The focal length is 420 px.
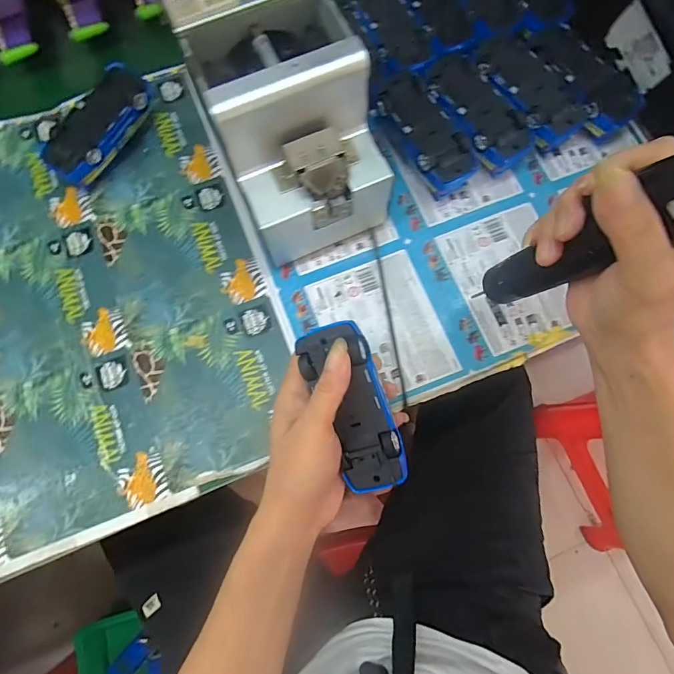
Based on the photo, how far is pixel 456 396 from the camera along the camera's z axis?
0.56m

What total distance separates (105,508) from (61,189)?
329 millimetres

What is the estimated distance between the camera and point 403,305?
40.5 cm

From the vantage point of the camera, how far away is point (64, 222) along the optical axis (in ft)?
1.41

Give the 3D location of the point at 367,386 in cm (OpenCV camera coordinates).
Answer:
(2.2, 3.6, 30.9)

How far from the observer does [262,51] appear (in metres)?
0.32

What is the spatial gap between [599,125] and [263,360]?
0.41 metres

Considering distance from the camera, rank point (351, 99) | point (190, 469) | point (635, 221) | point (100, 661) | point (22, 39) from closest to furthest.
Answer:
point (635, 221) < point (351, 99) < point (190, 469) < point (22, 39) < point (100, 661)

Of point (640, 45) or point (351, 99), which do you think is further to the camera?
point (640, 45)

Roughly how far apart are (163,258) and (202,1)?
0.22 m

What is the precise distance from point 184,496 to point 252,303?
0.609 feet

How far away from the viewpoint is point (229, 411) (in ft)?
1.25

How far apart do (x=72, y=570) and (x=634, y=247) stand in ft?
4.27

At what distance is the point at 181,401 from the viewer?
382 millimetres

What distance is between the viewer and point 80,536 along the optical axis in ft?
1.17

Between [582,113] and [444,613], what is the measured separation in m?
0.56

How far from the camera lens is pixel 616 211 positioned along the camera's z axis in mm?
197

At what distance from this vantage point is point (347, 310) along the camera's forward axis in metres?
0.41

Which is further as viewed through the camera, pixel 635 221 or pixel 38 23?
pixel 38 23

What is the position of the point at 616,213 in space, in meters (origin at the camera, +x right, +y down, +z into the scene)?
(0.132, -0.059, 0.197)

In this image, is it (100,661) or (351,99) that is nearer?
(351,99)

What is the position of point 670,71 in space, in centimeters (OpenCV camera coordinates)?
(32.9, -26.2, 41.1)

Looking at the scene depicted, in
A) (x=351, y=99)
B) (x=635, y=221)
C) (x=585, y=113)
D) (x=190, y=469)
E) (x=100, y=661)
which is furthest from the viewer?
(x=100, y=661)
